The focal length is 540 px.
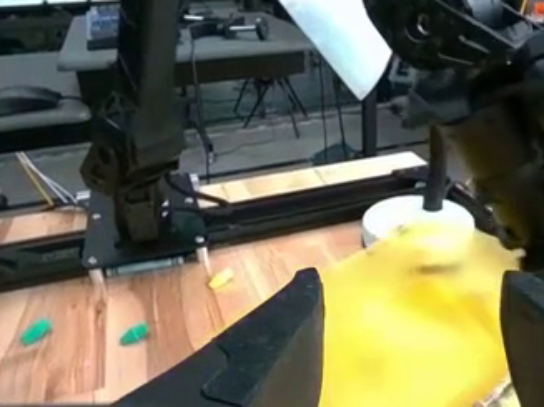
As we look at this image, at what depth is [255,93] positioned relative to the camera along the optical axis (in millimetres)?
3558

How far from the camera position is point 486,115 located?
309mm

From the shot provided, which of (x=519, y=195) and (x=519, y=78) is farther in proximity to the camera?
(x=519, y=195)

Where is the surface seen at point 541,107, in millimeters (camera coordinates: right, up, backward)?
(155, 56, -290)

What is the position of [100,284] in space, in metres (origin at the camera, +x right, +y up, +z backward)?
(-0.169, -0.083, -0.587)

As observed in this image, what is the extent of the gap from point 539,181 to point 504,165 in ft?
0.088

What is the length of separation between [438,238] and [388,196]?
142 millimetres

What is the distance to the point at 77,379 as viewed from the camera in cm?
46.4

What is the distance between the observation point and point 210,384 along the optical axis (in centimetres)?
6.3

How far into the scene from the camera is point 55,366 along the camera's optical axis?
482mm

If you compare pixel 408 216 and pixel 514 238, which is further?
pixel 408 216

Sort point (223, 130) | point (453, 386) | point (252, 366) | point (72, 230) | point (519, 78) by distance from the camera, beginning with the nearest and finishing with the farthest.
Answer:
point (252, 366) < point (519, 78) < point (453, 386) < point (72, 230) < point (223, 130)

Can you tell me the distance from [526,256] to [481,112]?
0.113 m

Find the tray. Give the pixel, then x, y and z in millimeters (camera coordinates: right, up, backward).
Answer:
[393,386], at (95, -142, -410)

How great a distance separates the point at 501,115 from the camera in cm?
30.7

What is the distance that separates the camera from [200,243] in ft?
1.990

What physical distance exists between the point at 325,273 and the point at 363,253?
0.148ft

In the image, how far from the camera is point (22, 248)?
2.058 feet
